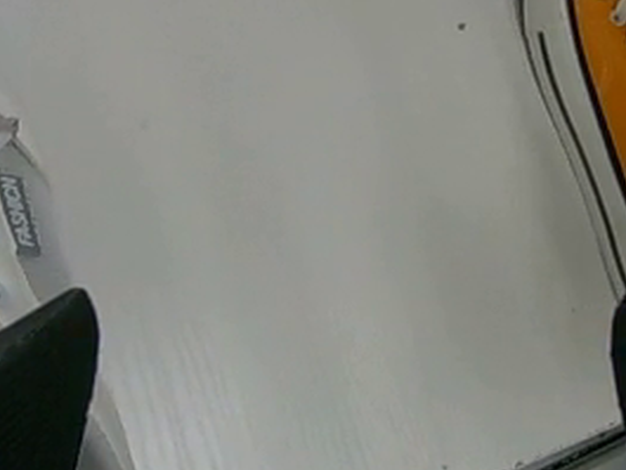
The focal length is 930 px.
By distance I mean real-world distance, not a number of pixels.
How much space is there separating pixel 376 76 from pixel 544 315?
0.443ft

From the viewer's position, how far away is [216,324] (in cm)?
33.9

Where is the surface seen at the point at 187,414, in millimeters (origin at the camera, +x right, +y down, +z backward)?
(-43, 61, -323)

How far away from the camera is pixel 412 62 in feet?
1.410

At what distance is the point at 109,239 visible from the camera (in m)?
0.326

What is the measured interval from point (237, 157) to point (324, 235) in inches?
1.86

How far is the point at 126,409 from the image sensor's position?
0.312 meters

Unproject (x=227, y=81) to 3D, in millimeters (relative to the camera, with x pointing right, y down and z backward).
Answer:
(-34, -61, -372)

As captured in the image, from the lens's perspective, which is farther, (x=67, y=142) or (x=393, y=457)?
(x=393, y=457)

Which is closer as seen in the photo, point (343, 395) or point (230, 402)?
point (230, 402)

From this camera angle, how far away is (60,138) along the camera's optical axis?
32.7 centimetres

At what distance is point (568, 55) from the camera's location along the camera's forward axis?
46.0 cm

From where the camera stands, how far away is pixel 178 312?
33.2 centimetres

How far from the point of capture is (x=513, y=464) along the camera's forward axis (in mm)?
394

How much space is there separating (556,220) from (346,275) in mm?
133

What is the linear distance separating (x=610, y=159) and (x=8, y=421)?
1.282 feet

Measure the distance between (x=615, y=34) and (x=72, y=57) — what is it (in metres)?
0.271

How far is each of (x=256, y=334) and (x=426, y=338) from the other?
0.080m

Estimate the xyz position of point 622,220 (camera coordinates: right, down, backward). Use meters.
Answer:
(0.153, -0.007, -0.451)

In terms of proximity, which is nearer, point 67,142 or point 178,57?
point 67,142

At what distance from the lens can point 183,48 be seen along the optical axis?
36.5 centimetres
